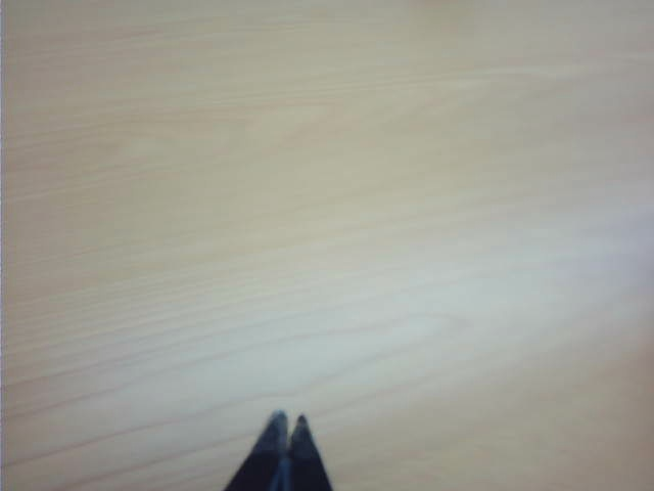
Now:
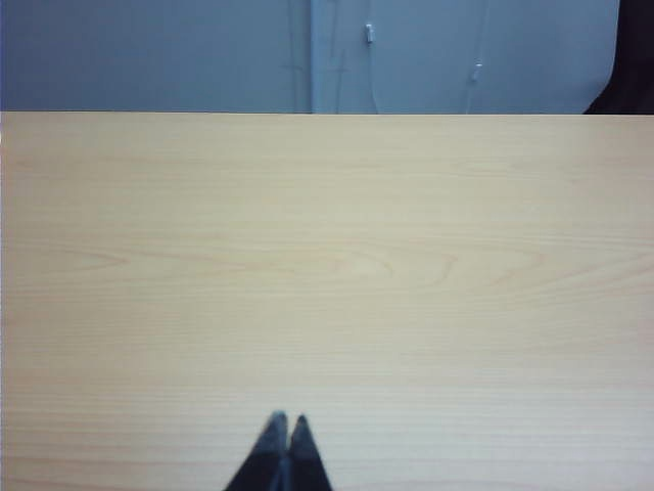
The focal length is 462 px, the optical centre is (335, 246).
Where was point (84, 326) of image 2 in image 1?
out of view
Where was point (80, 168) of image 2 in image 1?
out of view
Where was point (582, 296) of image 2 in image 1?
[371, 136]
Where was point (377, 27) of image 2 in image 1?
out of view
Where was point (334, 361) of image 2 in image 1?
[94, 258]
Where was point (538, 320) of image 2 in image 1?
[326, 169]
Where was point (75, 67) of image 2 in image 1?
out of view
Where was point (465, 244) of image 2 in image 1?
[254, 104]
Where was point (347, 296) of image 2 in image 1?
[112, 183]
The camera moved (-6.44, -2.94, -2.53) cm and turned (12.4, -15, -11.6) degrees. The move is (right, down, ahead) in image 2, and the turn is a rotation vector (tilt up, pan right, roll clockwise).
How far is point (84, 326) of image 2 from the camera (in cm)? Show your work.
Match in image 1: out of view, so can't triangulate
Estimated depth ≈ 32.1 cm
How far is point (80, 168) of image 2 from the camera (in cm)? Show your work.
Match in image 1: out of view, so can't triangulate
Estimated depth ≈ 53.4 cm
